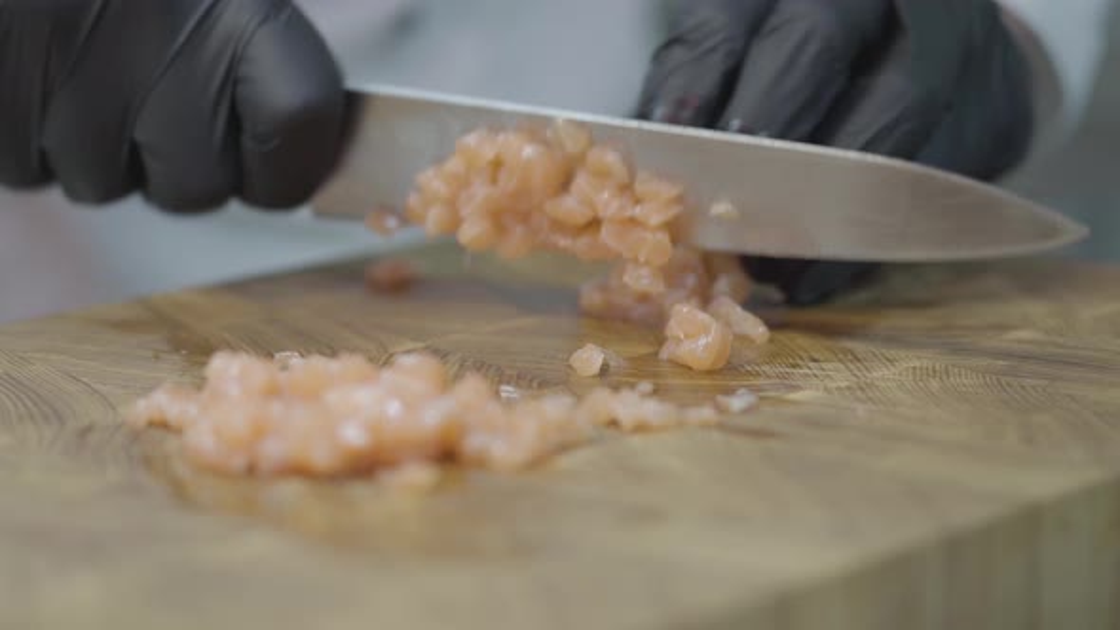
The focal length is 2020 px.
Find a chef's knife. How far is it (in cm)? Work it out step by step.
Location: (722, 179)
Edges: (352, 133), (1086, 230)
Size in the image = sqrt((1086 - 352)^2 + (230 - 133)^2) = 740 px
True size: about 19.5 cm
Distance from the camera = focal length * true size / size in the image = 2020 * 19.5 / 740 = 53.2 cm
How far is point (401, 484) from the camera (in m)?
0.42
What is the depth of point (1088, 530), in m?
0.42
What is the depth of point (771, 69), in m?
0.55
